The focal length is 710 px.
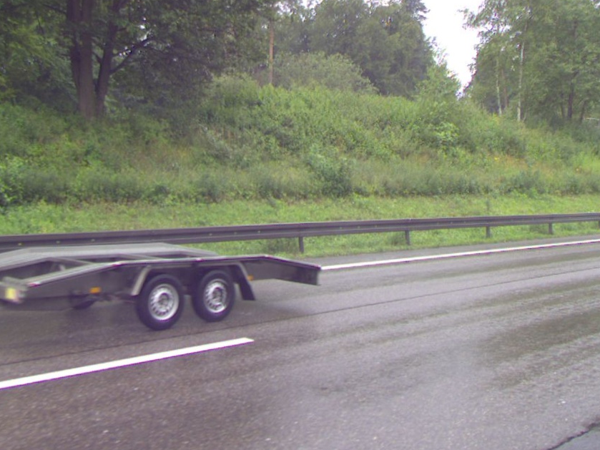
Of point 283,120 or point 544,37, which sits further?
point 544,37

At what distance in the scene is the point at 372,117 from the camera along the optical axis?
2904 cm

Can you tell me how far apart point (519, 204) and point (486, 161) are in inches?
177

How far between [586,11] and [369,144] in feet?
72.9

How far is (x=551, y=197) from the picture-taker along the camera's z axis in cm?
2924

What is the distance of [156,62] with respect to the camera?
22.7 metres

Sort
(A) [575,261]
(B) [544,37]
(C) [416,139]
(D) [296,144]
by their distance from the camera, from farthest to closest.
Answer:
1. (B) [544,37]
2. (C) [416,139]
3. (D) [296,144]
4. (A) [575,261]

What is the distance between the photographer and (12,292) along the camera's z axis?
746 centimetres

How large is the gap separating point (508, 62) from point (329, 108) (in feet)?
53.1

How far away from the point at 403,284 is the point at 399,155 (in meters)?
16.5

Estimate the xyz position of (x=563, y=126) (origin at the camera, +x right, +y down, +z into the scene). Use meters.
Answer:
(15.48, -5.68, 44.08)

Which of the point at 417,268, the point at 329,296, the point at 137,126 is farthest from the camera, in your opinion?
the point at 137,126

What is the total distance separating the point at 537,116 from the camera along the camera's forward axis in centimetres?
4373

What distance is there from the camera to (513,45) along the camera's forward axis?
1546 inches

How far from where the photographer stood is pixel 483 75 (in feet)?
134

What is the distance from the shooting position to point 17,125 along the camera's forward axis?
17.3 metres

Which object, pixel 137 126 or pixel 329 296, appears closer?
pixel 329 296

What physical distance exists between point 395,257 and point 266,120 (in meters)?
10.3

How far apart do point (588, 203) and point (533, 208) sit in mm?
5083

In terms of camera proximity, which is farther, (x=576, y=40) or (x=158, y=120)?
(x=576, y=40)

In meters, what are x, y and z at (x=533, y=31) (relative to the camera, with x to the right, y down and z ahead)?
(13.50, -10.93, 42.78)

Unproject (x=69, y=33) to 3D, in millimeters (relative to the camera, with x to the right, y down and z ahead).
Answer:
(-6649, -5311, 19583)

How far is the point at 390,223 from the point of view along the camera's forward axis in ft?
59.3
